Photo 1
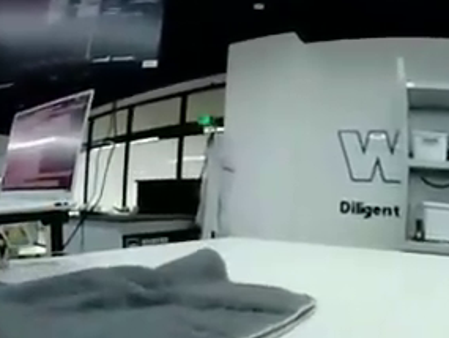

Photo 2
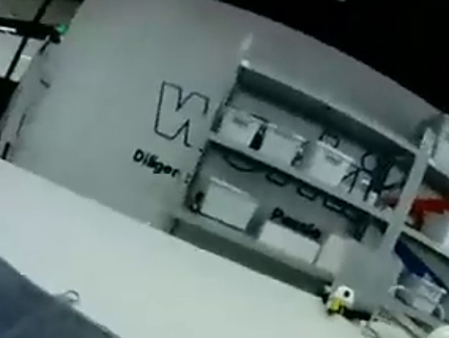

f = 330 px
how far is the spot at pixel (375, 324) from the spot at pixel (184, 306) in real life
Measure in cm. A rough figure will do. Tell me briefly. Estimated: 74cm.
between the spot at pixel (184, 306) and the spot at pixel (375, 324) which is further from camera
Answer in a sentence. The spot at pixel (375, 324) is more distant.
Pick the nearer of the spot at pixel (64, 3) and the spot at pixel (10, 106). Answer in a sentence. The spot at pixel (10, 106) is the nearer one.
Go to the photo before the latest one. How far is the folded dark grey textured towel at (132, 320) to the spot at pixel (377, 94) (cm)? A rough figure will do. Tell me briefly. Somewhere around 300cm.
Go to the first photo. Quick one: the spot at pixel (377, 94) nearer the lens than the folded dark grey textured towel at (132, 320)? no
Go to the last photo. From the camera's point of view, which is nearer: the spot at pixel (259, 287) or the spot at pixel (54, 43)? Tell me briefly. The spot at pixel (259, 287), I think.
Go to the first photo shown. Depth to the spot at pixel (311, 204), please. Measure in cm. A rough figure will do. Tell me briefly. Estimated at 293cm.
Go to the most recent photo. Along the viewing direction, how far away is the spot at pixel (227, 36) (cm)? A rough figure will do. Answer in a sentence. I'd estimate 294cm.
